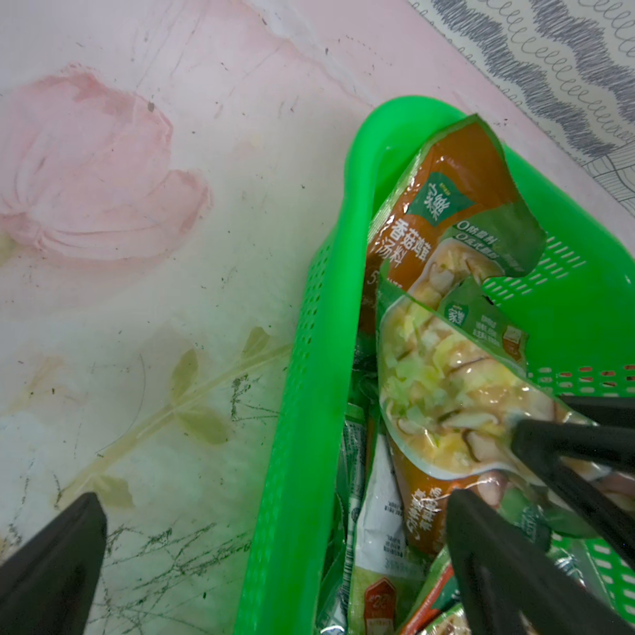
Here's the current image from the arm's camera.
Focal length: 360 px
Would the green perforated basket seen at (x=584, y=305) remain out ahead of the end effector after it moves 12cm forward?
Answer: yep
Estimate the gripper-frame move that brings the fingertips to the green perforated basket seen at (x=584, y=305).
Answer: 222mm right / 25mm down / 167mm forward
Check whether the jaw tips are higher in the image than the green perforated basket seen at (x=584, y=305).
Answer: nope
